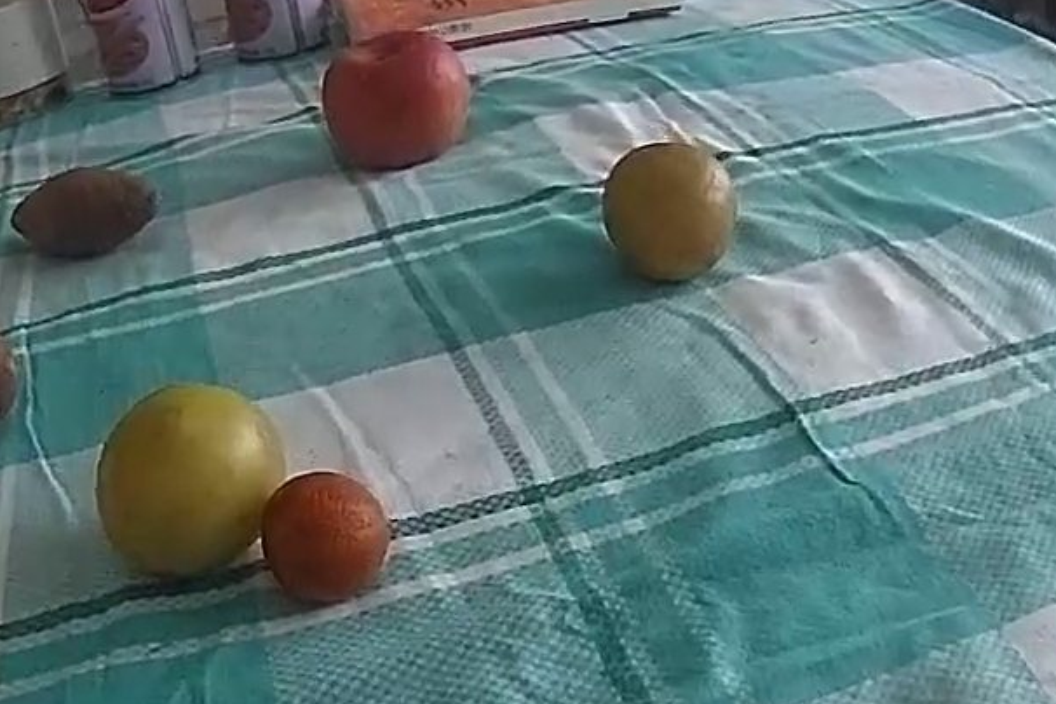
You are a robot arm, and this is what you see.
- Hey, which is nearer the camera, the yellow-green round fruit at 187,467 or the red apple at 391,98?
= yellow-green round fruit
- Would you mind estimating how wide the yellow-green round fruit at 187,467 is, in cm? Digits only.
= 4.7
